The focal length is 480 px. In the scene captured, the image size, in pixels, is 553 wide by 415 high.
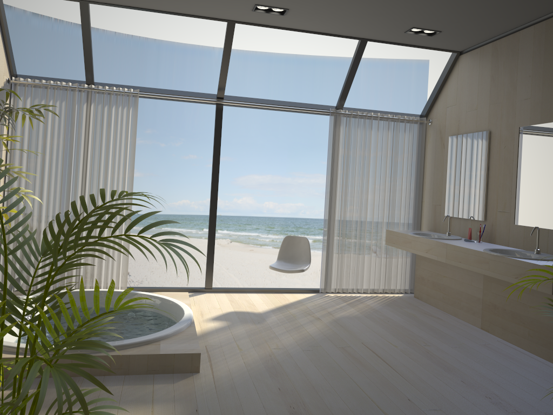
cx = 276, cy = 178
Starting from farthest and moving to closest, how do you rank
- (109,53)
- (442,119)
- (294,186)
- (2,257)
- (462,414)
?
(294,186), (109,53), (442,119), (2,257), (462,414)

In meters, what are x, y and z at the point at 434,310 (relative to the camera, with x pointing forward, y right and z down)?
(4.95, 1.64, 1.37)

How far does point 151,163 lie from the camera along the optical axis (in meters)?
14.9

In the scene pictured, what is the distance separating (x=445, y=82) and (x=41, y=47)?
1182 cm

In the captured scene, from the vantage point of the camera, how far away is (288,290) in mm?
5383

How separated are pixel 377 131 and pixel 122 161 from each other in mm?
2826

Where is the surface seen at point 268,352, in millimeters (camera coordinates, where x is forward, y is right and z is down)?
(3454, -57, 1251)

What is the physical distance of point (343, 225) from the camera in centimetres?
545

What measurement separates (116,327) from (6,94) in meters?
2.02

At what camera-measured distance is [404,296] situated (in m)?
5.54

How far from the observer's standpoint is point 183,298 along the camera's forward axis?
436cm

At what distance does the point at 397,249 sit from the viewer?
5.57 meters

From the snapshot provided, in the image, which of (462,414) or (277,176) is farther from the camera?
(277,176)

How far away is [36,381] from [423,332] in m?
3.02

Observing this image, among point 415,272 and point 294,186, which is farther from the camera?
point 294,186

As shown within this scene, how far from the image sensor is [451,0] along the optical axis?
12.5 feet

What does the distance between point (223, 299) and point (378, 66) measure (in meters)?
12.4

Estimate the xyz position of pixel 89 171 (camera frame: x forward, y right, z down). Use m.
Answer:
(4.85, -1.90, -0.07)

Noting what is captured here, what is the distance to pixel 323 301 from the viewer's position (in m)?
5.07

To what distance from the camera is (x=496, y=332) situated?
13.7 feet

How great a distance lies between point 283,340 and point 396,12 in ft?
9.50

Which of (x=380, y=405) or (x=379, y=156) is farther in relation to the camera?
(x=379, y=156)

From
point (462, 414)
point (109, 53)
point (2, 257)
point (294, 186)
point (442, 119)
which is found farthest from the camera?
point (294, 186)
